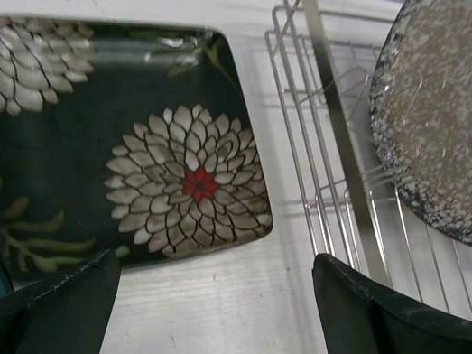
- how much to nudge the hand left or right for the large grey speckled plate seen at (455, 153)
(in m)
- The lateral move that lines the hand up with the large grey speckled plate seen at (455, 153) is 0.199 meters right.
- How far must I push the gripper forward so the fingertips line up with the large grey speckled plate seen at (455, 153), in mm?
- The forward distance from the fingertips along the gripper's axis to the large grey speckled plate seen at (455, 153) is 154 millimeters.
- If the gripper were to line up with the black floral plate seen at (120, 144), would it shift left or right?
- Relative to the end effector, the black floral plate seen at (120, 144) falls on the left.
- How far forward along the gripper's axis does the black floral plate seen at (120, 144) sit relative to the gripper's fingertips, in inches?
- Looking down the gripper's axis, the fingertips are behind the black floral plate seen at (120, 144) by 5.3 inches.
